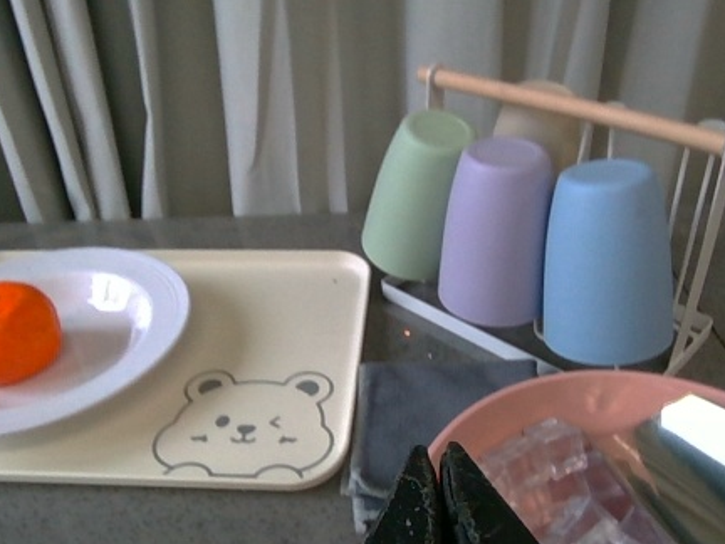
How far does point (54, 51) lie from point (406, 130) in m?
0.359

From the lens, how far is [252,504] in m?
0.373

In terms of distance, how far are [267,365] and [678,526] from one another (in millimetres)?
292

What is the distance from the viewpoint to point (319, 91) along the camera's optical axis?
0.633 meters

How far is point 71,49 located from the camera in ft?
1.964

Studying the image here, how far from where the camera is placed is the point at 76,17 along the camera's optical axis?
58.5cm

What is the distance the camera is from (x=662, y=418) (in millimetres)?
309

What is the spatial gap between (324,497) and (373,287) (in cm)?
22.3

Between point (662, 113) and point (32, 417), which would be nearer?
point (32, 417)

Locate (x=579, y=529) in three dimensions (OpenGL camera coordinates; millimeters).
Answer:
(94, -112, -279)

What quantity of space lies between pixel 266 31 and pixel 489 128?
0.687 feet

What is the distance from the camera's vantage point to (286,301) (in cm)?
55.1

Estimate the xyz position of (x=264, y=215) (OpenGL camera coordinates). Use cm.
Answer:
(-10.1, 5.7, -69.8)

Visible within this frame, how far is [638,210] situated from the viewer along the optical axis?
351mm

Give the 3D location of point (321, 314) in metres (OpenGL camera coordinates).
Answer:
(-0.032, -0.035, -0.534)

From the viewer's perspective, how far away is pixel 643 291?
36.4 centimetres

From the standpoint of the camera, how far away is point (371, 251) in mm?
495

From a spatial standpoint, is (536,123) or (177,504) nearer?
(177,504)

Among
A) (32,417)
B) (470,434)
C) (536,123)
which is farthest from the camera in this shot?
(536,123)

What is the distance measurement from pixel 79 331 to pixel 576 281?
37.6 centimetres

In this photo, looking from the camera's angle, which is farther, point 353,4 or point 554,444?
point 353,4

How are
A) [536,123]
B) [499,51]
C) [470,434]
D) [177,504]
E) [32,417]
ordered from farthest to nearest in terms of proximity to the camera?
[499,51] > [536,123] > [32,417] > [177,504] > [470,434]

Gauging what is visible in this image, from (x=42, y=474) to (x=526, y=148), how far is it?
34.4 centimetres
